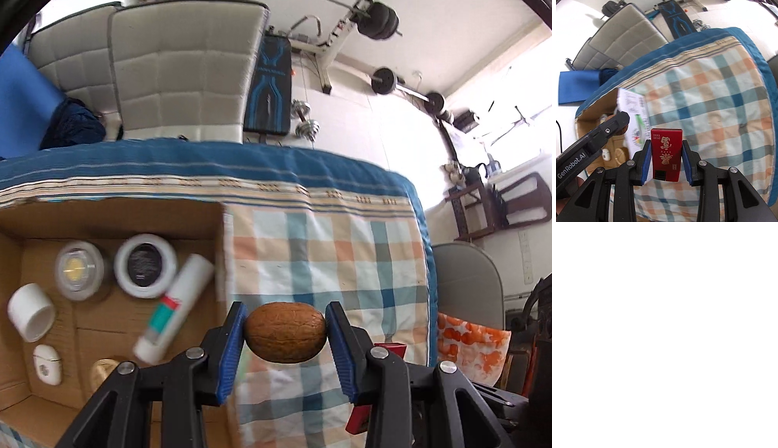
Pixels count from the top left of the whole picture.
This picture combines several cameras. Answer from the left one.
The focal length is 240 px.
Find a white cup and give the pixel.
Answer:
[31,312]

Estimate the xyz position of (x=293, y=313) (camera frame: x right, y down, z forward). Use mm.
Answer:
(9, 45, 115)

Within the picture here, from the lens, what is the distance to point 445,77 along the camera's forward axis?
5.428ft

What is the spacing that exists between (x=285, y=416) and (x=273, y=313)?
9.26 inches

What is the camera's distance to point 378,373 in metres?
0.071

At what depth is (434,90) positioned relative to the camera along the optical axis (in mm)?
1864

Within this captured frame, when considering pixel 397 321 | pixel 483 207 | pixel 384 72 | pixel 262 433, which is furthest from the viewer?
pixel 384 72

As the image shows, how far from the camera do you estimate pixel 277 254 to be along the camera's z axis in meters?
0.302

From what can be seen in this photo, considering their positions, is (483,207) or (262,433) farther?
(483,207)

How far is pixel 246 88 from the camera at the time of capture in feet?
1.918

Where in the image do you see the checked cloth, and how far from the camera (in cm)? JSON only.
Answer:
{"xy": [322, 254], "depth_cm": 32.1}

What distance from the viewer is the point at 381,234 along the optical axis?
35.1 centimetres

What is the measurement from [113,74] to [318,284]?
689 mm

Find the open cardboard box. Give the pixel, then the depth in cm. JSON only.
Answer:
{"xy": [101, 214], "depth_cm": 19.1}

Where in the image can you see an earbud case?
[47, 364]

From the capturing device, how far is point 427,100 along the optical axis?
192.2 cm

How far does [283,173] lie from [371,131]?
149.6 cm

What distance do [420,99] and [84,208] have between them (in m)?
2.898

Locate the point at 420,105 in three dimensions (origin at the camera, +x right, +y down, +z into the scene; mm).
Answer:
(1533, -1335, 2004)

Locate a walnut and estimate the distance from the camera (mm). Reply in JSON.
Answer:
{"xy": [285, 332], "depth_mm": 107}

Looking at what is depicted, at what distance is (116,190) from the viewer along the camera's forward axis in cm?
25.7

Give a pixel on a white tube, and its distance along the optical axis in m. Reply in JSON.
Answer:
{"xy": [174, 306], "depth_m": 0.219}

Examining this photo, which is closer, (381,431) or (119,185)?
(381,431)
